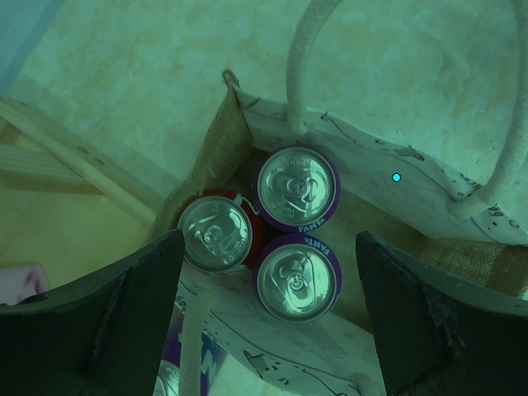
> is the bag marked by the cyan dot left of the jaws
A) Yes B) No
B) No
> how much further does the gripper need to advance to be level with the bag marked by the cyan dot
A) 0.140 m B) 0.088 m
B) 0.088 m
